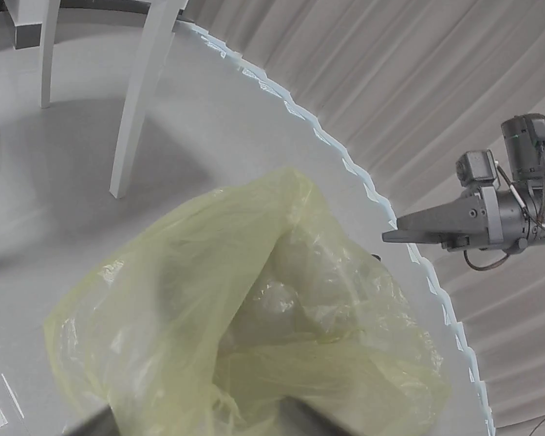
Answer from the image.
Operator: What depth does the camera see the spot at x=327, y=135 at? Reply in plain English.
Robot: About 1.41m from the camera.
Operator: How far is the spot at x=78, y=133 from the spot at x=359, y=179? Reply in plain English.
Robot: Estimated: 1.25m.
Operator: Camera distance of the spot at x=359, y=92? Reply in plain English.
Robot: It's 1.24m away.
